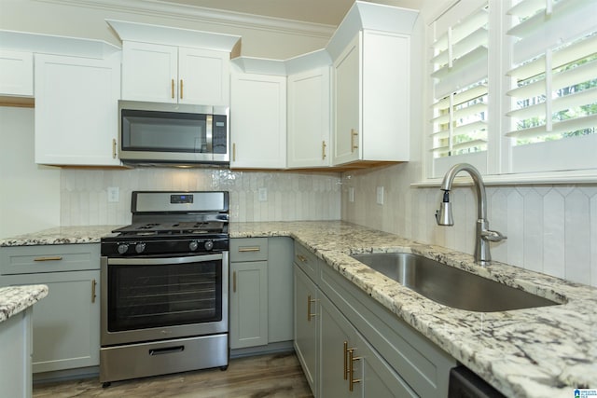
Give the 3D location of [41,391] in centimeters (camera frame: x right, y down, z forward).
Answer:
(-157, 118, 176)

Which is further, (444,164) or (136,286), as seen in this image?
(136,286)

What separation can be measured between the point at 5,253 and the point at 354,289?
2063mm

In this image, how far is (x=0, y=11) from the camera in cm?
222

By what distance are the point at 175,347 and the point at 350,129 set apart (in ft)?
5.99

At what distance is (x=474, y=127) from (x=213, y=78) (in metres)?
1.82

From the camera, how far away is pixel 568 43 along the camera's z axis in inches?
34.7

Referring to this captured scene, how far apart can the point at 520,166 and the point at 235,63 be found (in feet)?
6.63

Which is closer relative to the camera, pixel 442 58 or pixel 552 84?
pixel 552 84

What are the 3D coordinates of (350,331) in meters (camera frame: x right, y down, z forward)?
(0.20, 0.50, 1.09)

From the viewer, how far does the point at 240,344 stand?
2.05 metres

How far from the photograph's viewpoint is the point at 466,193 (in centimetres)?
134

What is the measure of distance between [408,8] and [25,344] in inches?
90.7

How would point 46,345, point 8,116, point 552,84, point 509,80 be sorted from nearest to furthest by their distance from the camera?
point 552,84, point 509,80, point 46,345, point 8,116

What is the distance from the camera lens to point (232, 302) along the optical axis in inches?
80.3

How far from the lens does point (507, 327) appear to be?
23.9 inches

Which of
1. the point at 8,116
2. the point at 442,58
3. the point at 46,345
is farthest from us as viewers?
the point at 8,116

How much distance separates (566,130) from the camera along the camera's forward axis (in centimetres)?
89

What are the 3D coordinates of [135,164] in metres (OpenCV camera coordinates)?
(-1.26, -0.27, 2.22)

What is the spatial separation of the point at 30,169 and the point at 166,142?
1138mm

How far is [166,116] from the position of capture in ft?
6.78

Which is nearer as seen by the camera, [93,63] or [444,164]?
[444,164]

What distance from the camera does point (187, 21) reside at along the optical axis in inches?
100
